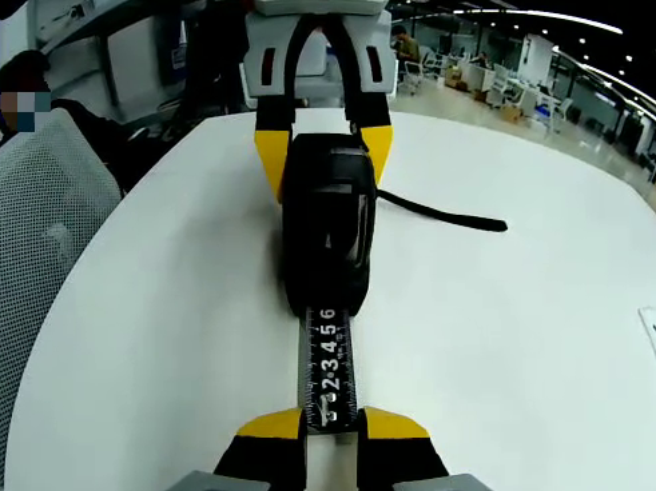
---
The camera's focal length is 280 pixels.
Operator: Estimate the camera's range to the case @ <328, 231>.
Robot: 0.131 m.
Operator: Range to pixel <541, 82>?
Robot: 3.325 m.
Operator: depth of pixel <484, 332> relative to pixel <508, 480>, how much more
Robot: 0.069 m.
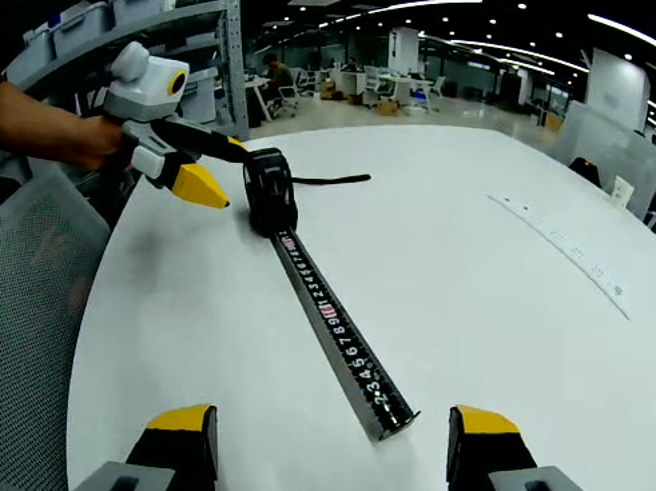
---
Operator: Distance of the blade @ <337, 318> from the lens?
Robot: 0.204 m.
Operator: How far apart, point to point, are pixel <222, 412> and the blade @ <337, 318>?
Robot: 0.108 m.
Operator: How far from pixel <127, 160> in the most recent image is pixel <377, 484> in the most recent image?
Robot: 0.341 m.
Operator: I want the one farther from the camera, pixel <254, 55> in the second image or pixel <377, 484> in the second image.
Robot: Pixel <254, 55> in the second image.
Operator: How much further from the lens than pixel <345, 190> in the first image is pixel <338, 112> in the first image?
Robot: 0.353 m.
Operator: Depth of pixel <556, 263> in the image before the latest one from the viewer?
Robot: 0.201 m.
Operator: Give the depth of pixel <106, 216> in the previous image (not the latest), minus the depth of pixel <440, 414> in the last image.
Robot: 0.110 m.
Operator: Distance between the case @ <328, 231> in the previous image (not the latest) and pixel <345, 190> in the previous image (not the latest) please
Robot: 0.021 m.
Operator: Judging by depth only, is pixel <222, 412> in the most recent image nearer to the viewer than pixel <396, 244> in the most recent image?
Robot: Yep.
